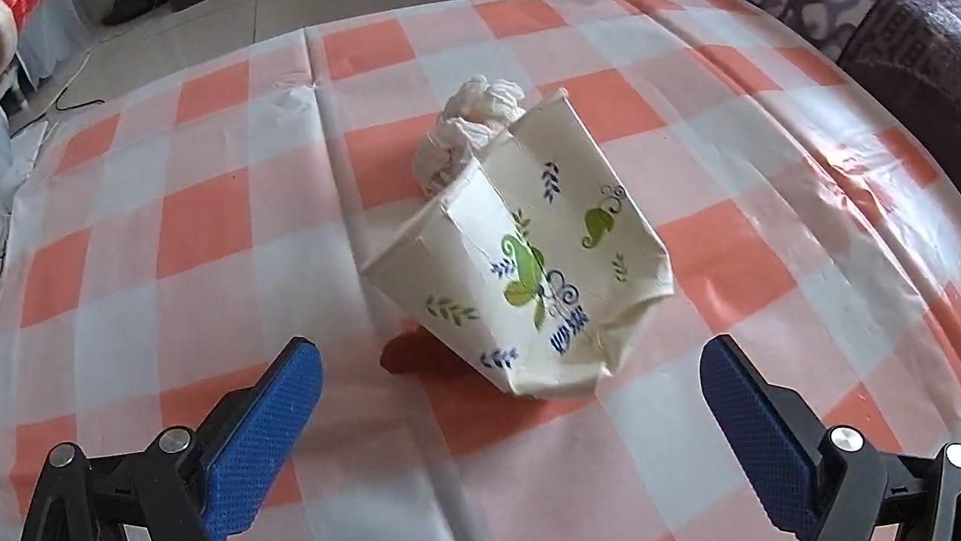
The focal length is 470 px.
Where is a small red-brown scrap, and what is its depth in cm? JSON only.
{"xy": [416, 360], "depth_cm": 16.3}
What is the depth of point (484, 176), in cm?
14.0
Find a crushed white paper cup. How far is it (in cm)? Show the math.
Pixel: (537, 250)
Opposite edges: (455, 177), (625, 347)
Size in pixels = √((625 - 455)² + (347 - 177)²) = 240 px
True size ≈ 7.4 cm
Depth = focal length × true size / size in pixels = 470 × 7.4 / 240 = 14.5 cm
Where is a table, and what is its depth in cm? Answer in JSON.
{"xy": [211, 212], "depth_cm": 20.0}
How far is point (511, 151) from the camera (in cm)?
14.7
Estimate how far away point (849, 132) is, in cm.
26.2
